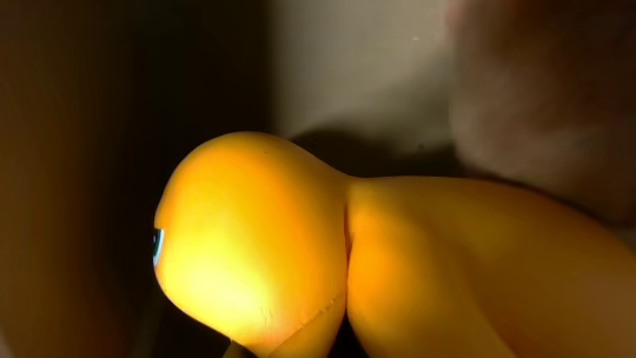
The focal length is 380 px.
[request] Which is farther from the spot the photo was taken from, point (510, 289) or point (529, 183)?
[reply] Point (529, 183)
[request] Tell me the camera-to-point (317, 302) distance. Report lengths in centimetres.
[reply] Approx. 7.9cm
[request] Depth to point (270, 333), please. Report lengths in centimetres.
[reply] Approx. 7.6cm
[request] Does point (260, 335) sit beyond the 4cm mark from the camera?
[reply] Yes
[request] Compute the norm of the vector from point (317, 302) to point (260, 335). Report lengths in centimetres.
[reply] Approx. 1.3cm
